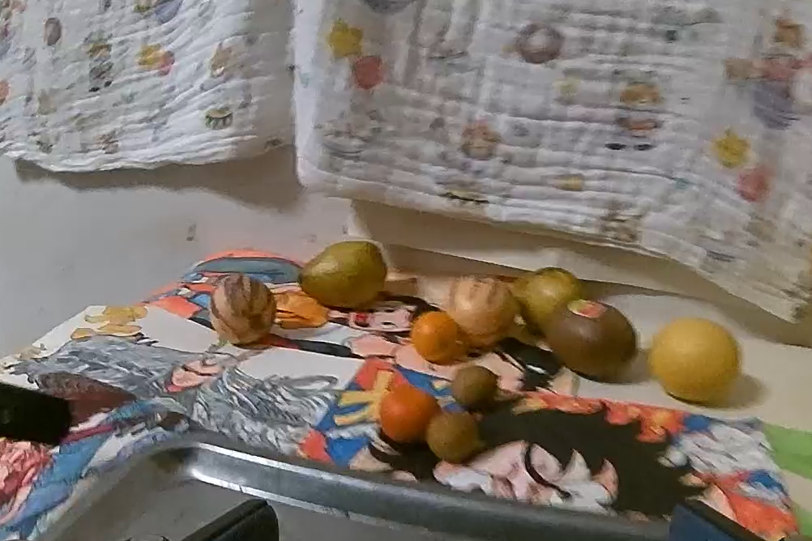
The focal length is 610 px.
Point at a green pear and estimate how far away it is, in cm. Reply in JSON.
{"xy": [344, 271], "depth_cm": 47.4}
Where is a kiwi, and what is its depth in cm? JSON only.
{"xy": [589, 332], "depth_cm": 39.5}
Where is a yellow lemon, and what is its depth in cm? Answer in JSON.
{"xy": [694, 360], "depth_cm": 37.0}
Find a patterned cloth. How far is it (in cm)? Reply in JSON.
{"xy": [549, 44], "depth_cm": 41.2}
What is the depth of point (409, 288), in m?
0.532
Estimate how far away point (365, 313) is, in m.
0.492
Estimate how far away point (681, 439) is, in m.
0.347
